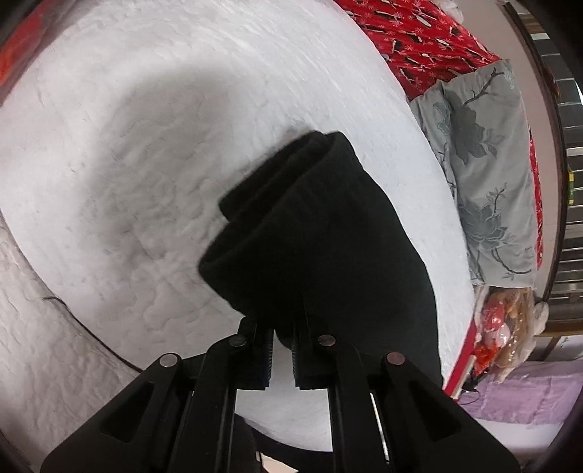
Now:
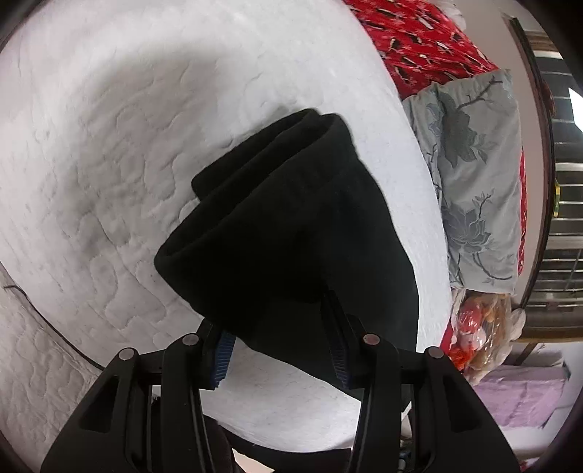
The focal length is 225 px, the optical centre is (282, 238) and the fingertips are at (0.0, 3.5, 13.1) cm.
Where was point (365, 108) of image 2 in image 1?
[371, 116]
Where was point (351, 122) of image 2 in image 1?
[356, 131]
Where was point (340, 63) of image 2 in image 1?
[343, 74]
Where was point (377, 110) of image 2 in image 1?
[383, 116]
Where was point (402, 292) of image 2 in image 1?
[416, 292]
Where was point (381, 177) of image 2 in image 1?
[390, 181]
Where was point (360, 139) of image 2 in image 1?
[367, 147]
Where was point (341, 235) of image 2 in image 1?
[354, 237]
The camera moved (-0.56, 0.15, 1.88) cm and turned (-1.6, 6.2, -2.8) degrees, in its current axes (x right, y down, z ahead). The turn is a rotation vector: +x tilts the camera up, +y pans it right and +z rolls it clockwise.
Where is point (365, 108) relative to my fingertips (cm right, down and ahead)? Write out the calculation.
Match in image 1: (371, 116)
Lens distortion: too large to triangulate
Estimated depth ≈ 20.8 cm
Right of the camera ≈ 9.3 cm
Down from the camera ≈ -14.5 cm
Offset = (right, down, depth) - fingertips = (9.3, -14.5, 20.8) - (0.0, 3.5, 13.1) = (9.3, -18.0, 7.7) cm
Would the fingertips close on that exact spot? no
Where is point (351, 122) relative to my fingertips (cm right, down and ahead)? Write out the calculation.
Match in image 1: (356, 131)
Lens distortion: too large to triangulate
Estimated depth ≈ 18.5 cm
Right of the camera ≈ 6.5 cm
Down from the camera ≈ -11.0 cm
Offset = (right, down, depth) - fingertips = (6.5, -11.0, 18.5) - (0.0, 3.5, 13.1) = (6.5, -14.5, 5.4) cm
Would the fingertips close on that exact spot? no
